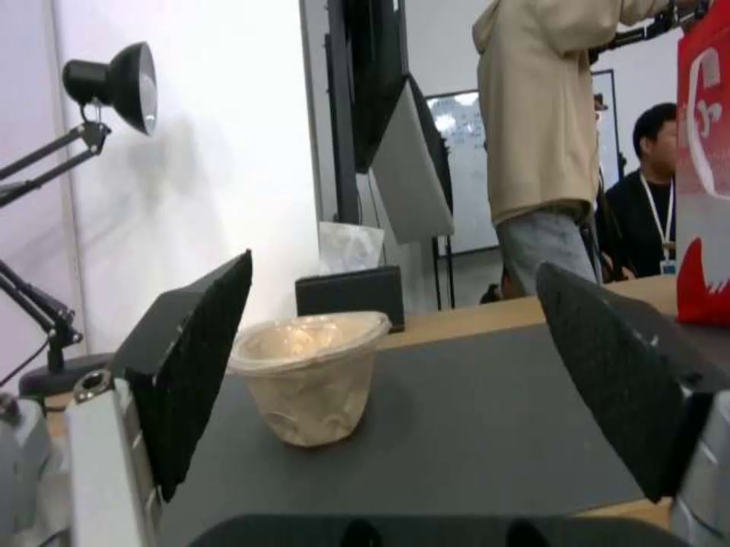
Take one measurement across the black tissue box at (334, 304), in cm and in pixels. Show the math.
Actual span: about 19.3 cm
Opposite edges: (297, 308), (403, 298)
Span in the image = sqrt((403 - 297)^2 + (308 - 298)^2) = 106 px
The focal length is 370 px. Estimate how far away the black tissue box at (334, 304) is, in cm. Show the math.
Distance = focal length * actual span / span in the image = 370 * 19.3 / 106 = 67.4 cm
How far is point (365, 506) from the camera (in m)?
0.230
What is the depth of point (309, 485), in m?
0.258
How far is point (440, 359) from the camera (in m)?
0.478
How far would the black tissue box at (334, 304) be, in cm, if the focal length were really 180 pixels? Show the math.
Distance = focal length * actual span / span in the image = 180 * 19.3 / 106 = 32.8 cm
